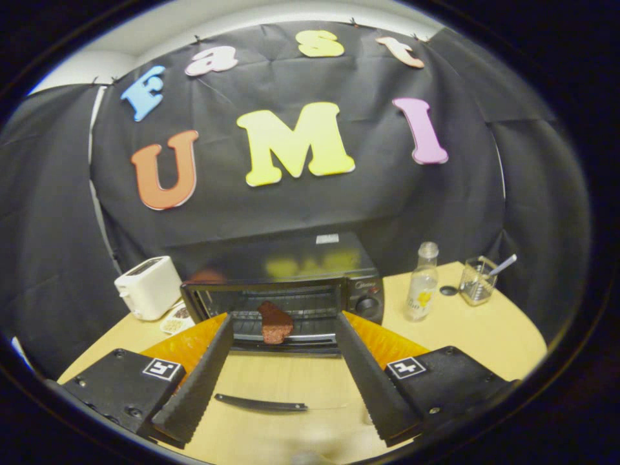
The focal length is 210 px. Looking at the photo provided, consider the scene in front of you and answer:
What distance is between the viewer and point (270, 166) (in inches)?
25.29

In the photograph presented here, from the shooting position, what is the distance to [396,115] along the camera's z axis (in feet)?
1.915

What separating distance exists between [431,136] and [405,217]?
0.361 m

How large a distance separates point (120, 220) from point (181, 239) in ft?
1.146

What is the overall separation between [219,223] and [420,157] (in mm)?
753

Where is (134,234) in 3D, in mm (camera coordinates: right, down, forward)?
(-722, 2, 631)

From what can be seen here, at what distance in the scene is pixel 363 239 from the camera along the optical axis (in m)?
0.686

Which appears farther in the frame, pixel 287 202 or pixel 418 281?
pixel 287 202

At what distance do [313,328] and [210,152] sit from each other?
673 millimetres

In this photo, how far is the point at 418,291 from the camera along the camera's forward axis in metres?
0.379

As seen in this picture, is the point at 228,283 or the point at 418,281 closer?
the point at 228,283

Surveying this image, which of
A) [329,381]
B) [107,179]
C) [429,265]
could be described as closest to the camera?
[329,381]

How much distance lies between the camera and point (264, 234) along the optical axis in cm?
67.4

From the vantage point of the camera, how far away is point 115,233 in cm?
62.8

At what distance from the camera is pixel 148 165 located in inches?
22.46

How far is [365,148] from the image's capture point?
62.3 centimetres

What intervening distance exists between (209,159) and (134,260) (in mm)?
618

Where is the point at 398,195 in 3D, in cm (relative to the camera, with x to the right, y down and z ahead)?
(30.7, -14.3, 65.2)

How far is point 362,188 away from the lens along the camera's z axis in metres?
0.652

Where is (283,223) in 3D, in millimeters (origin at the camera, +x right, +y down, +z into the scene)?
(-87, -35, 674)

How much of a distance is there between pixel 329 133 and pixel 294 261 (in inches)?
19.89

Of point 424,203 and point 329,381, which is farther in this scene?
point 424,203

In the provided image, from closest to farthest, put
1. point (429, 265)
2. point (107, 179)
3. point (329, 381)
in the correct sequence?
point (329, 381)
point (429, 265)
point (107, 179)
